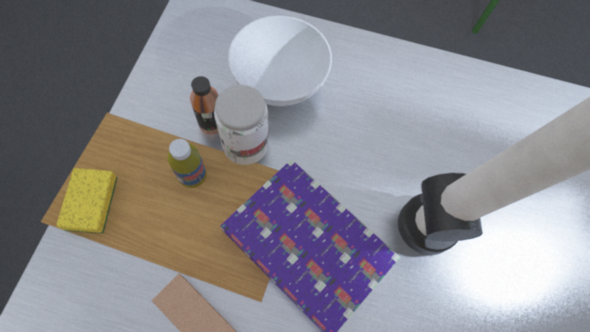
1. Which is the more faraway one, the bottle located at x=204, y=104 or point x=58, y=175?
point x=58, y=175
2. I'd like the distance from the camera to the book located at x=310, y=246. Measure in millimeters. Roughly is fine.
661 mm
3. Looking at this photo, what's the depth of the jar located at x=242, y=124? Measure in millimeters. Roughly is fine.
621 mm
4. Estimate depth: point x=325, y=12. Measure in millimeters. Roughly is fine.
1800 mm
